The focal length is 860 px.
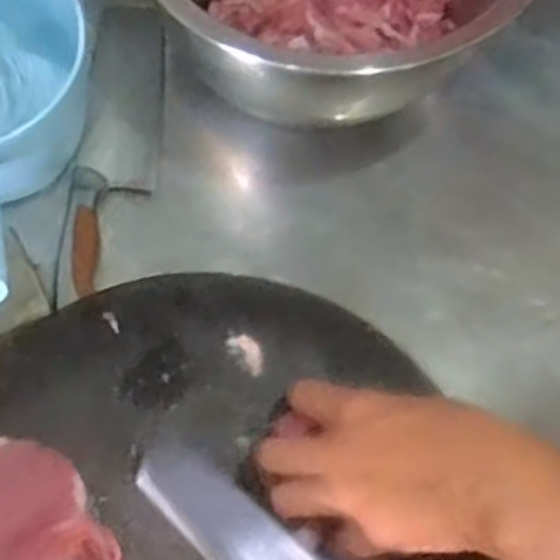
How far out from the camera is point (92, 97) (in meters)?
0.675

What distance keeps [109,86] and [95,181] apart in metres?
0.091

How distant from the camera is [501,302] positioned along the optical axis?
63.0 centimetres

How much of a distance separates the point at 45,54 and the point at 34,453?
353 mm

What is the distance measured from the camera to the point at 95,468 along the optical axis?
0.521 metres

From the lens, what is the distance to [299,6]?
632mm

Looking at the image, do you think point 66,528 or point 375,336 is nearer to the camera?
point 66,528

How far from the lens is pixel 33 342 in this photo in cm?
54.2

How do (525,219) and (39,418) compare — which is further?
(525,219)

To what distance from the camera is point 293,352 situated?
0.554 m

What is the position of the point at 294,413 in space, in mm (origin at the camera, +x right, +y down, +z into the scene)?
(7, 77, 511)

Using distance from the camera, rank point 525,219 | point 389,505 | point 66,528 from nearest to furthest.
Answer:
point 66,528 < point 389,505 < point 525,219

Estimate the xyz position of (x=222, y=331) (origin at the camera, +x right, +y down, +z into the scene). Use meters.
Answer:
(-0.039, 0.033, 0.561)

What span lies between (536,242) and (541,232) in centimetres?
1.1

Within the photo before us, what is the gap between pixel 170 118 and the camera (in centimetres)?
67.7

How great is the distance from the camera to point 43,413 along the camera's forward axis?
53.0 cm

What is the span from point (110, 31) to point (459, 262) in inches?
12.81

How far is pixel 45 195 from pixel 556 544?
1.415 feet

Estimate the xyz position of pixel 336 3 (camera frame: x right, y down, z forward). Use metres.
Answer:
(0.041, -0.209, 0.659)

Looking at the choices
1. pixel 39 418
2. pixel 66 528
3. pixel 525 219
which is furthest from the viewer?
pixel 525 219

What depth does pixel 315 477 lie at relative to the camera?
1.525 ft

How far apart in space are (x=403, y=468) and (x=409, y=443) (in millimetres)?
13
